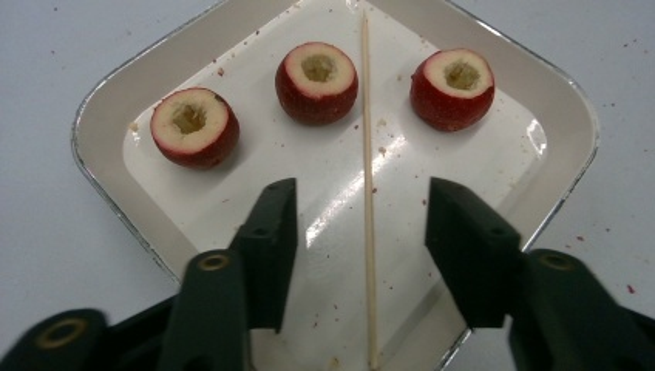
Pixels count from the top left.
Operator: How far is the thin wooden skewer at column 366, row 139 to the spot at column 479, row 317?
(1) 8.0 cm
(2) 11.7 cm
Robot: 1
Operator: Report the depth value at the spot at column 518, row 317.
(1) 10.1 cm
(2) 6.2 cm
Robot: 2
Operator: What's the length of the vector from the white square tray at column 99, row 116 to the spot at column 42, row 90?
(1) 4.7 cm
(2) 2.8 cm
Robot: 1
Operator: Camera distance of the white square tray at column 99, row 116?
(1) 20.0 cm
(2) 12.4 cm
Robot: 2
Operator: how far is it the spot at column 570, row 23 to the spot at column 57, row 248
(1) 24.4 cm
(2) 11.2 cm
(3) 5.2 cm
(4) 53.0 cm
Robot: 1
